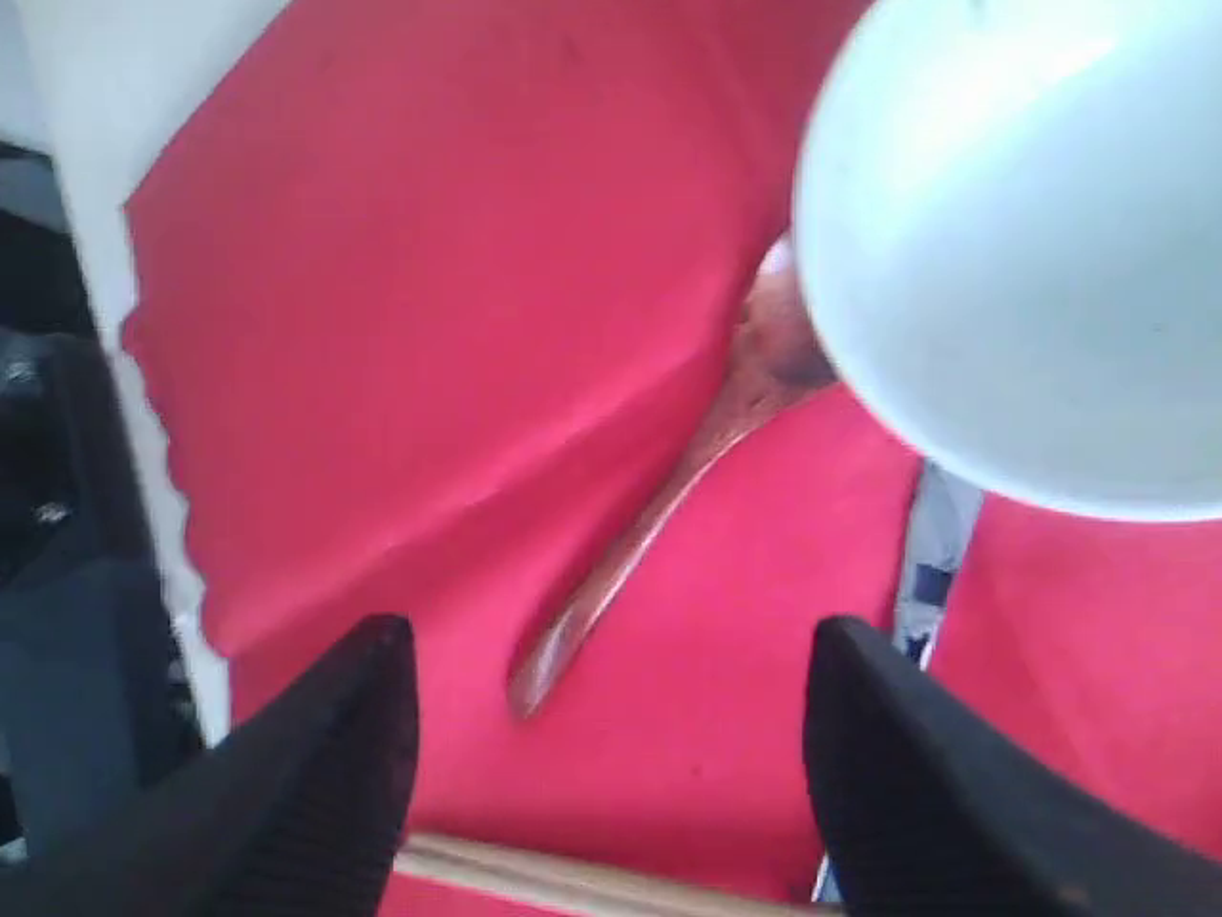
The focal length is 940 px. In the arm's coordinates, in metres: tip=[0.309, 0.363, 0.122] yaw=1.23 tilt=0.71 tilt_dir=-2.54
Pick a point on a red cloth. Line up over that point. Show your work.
Red cloth: at (451, 239)
Going straight down, the gripper lands at: (916, 582)
Error right in the picture ≈ -0.162 m
Error up in the picture ≈ 0.104 m
Picture right, in the arm's axes = (cos(yaw), sin(yaw)) = (cos(1.23), sin(1.23)) = (0.334, 0.942)
Picture up, in the arm's axes = (-sin(yaw), cos(yaw)) = (-0.942, 0.334)
Move = error right · picture right + error up · picture up = -0.162 · (0.334, 0.942) + 0.104 · (-0.942, 0.334) = (-0.152, -0.118) m
Target = tip + move = (0.309, 0.363) + (-0.152, -0.118) = (0.157, 0.245) m
Distance to move = √((-0.152)² + (-0.118)²) = 0.192 m
Lined up before moving (within 0.02 m)? 0.192 ≥ 0.02, so no
